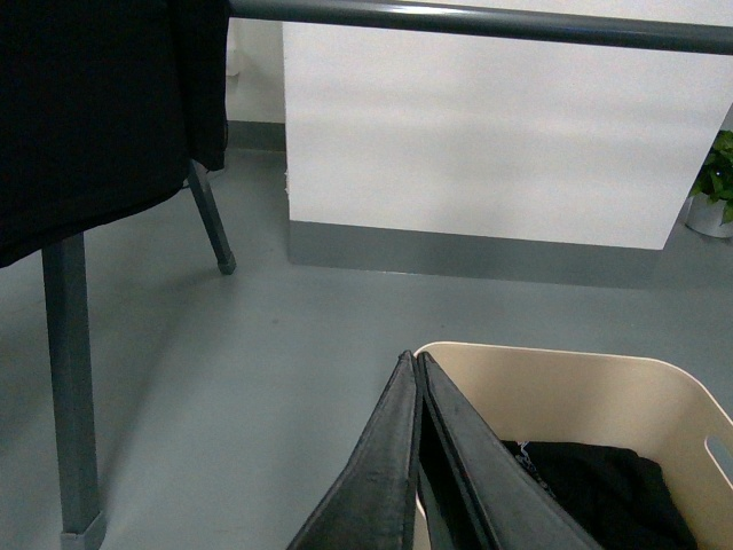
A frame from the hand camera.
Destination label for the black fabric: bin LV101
How far is the point at (40, 131) to the hamper at (596, 395) (millimetres)? No need to be exact. Just the number.
694
Which one is more in the foreground, the point at (478, 421) or the hamper at (596, 395)?
point at (478, 421)
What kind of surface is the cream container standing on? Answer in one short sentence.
It is standing on a smooth grey floor.
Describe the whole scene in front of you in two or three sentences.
A cream container with black fabric inside sits at the lower right, partly behind your dark gripper. On the left is something covered in black fabric on grey legs, with a grey bar running across the top. Behind them are a white wall or panel and, at the right edge, a green plant in a white pot.
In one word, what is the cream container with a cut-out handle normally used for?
Storage
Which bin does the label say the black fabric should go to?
Bin LV101
